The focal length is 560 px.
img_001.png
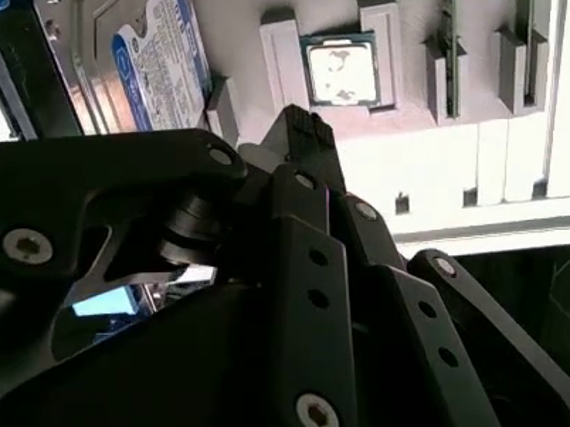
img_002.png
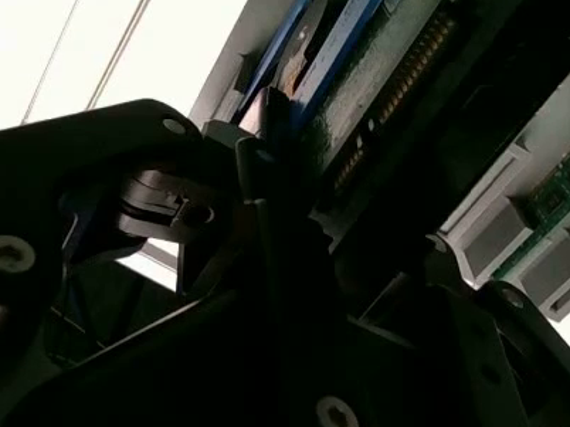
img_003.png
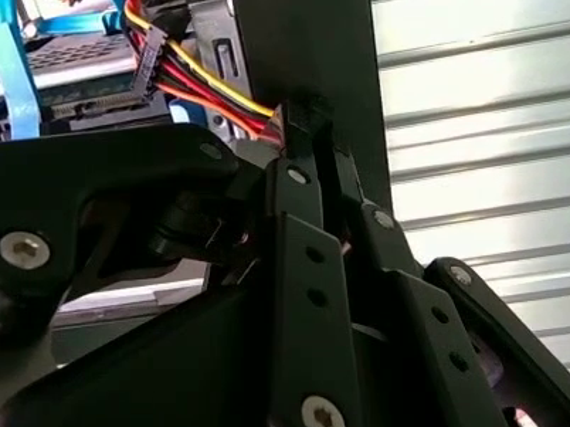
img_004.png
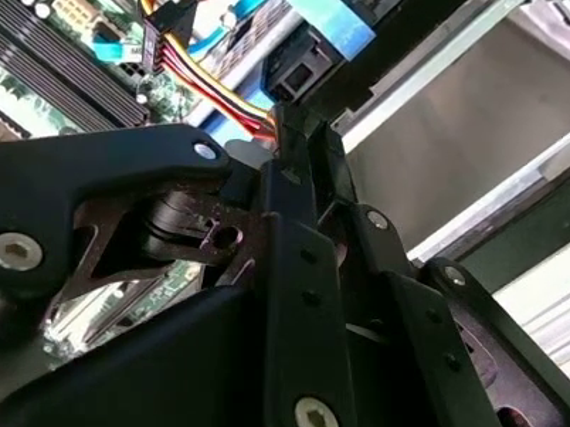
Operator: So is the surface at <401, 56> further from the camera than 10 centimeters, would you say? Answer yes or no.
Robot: yes
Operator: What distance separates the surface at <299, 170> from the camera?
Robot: Its depth is about 12.5 centimeters.
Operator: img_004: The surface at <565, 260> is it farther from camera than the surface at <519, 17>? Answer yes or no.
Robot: yes
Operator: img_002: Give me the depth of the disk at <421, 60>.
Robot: 10.1 centimeters or so.
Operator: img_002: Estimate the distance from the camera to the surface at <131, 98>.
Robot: The surface at <131, 98> sits about 25.3 centimeters away.
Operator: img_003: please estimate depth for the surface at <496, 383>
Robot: Approximately 11.0 centimeters.
